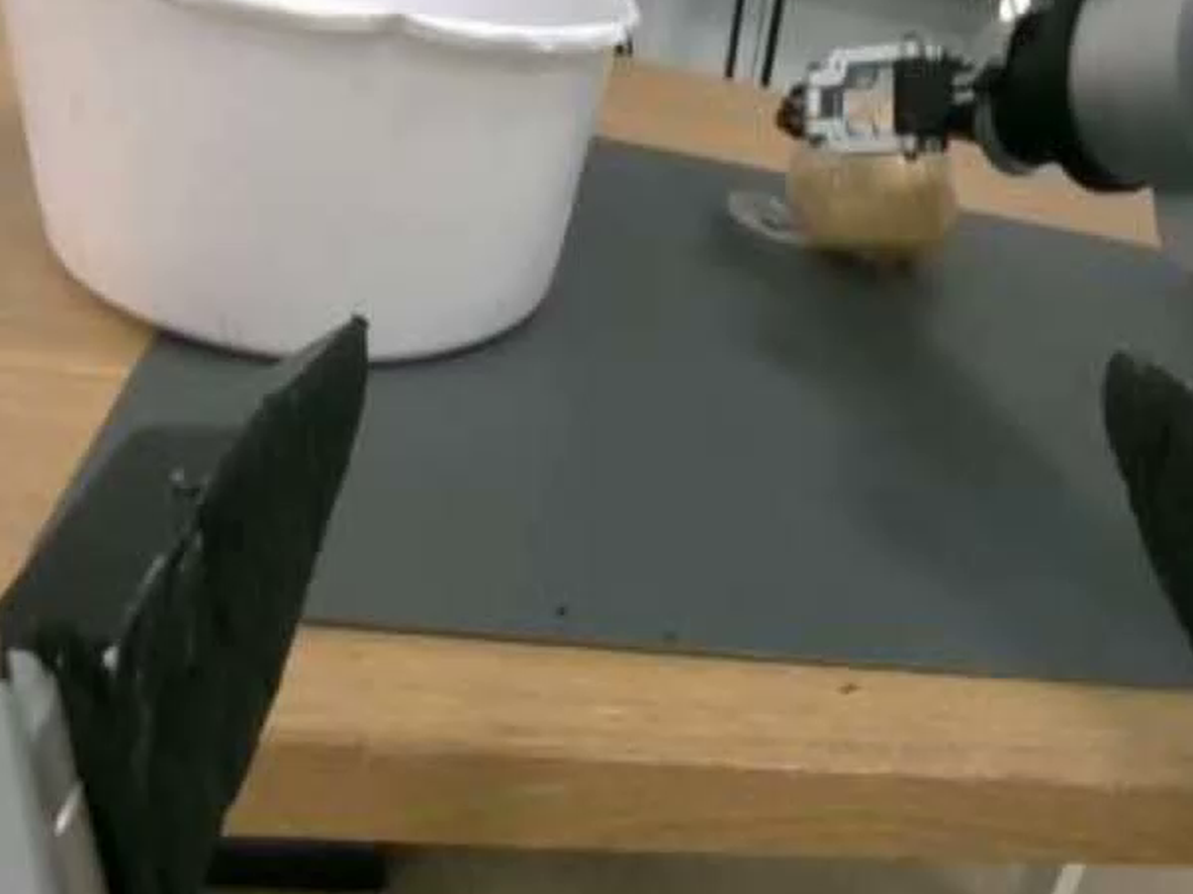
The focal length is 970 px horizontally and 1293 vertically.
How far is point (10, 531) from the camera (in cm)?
23.6
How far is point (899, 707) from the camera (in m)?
0.258
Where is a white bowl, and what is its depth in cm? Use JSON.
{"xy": [313, 97], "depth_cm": 26.7}
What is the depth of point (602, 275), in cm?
42.5
